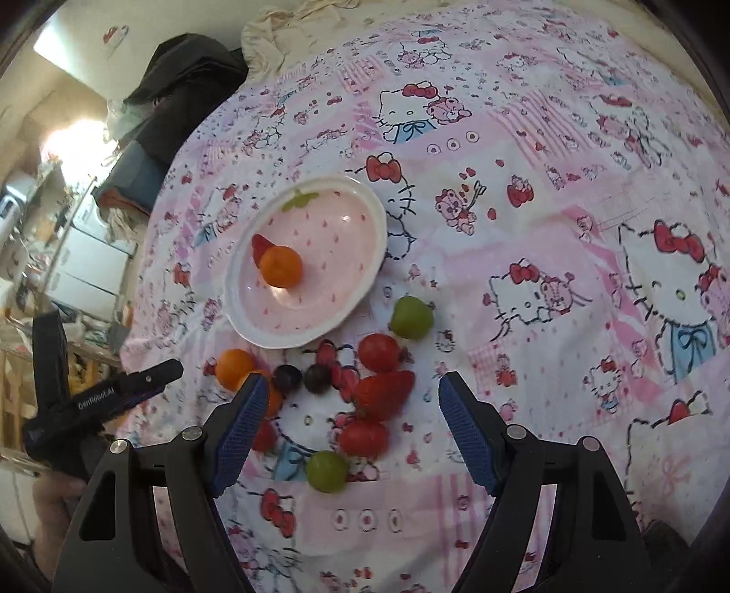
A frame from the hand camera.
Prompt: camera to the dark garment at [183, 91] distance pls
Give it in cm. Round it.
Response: Approx. 67 centimeters.

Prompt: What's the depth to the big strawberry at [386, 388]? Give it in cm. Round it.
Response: Approx. 18 centimeters.

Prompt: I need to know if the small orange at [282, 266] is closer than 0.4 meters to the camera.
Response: Yes.

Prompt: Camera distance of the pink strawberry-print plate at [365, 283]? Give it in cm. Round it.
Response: Approx. 23 centimeters.

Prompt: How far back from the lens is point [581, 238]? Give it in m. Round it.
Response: Approx. 0.16 meters.

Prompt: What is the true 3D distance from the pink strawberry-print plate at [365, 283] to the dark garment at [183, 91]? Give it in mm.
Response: Approx. 1084 millimeters.

